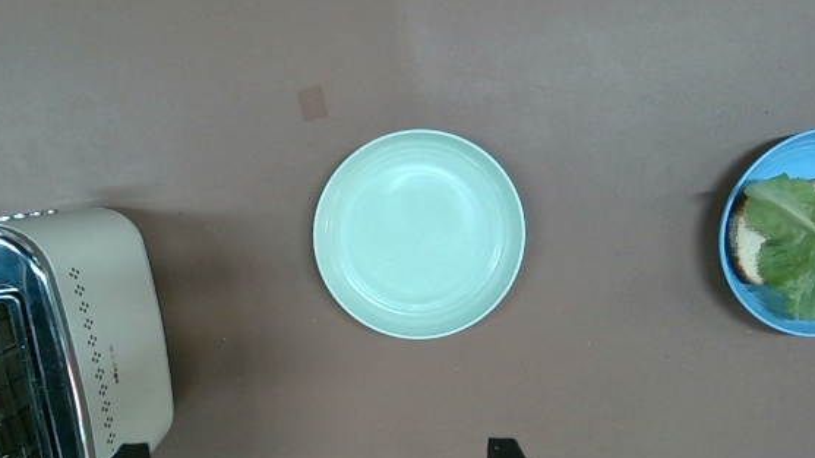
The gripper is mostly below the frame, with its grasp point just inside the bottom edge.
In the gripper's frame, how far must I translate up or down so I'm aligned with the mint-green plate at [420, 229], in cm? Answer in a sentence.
The gripper's vertical error to the mint-green plate at [420, 229], expressed in its own frame, is 3.8 cm up.
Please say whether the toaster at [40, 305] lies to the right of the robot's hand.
No
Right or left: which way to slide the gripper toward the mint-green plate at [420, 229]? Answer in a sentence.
Measured against the claw, the mint-green plate at [420, 229] lies right.
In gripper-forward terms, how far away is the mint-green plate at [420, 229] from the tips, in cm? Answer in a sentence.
Moving straight along its axis, the tool tip reaches the level of the mint-green plate at [420, 229] after 39.0 cm.
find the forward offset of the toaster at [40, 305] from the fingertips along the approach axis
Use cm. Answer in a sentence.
Only counting the approach direction, the toaster at [40, 305] is forward of the fingertip plane by 22.3 cm.
